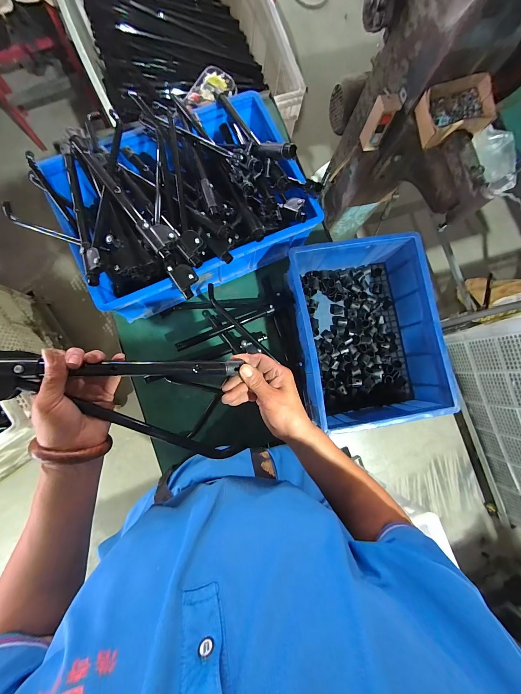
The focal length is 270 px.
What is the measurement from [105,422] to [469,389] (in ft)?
5.489

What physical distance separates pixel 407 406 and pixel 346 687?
1.887ft

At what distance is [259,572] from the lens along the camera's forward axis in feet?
0.749

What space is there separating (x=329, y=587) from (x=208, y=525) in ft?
0.404

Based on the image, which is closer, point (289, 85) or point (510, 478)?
point (289, 85)

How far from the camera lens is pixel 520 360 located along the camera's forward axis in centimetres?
110.4

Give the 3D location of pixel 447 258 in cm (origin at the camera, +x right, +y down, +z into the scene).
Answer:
(106.0, -50.4, 150.0)

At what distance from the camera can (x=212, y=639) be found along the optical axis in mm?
182

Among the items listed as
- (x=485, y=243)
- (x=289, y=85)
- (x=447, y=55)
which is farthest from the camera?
(x=485, y=243)

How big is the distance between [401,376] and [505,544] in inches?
59.12

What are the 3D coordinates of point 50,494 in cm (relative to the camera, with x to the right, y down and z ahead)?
(-22.1, 15.5, 27.9)

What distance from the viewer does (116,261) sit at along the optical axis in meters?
0.502

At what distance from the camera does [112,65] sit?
4.226ft

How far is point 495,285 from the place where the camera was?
1533mm

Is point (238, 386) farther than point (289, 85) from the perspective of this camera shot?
No

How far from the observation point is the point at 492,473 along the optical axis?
4.428 ft

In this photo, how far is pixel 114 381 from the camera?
0.339 metres

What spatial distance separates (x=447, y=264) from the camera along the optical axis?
4.956 feet

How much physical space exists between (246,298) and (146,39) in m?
1.529

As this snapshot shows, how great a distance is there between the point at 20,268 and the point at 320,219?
167.4cm

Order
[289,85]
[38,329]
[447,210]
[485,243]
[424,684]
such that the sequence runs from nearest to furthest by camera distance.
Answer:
[424,684] → [447,210] → [289,85] → [38,329] → [485,243]

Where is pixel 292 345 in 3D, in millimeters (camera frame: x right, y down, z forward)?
(85, -4, 694)

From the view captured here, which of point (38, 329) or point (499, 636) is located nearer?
point (499, 636)
